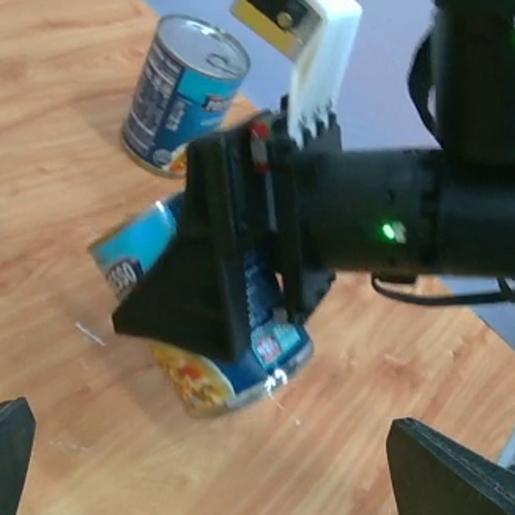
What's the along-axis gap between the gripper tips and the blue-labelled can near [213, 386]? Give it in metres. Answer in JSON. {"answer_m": 0.106}
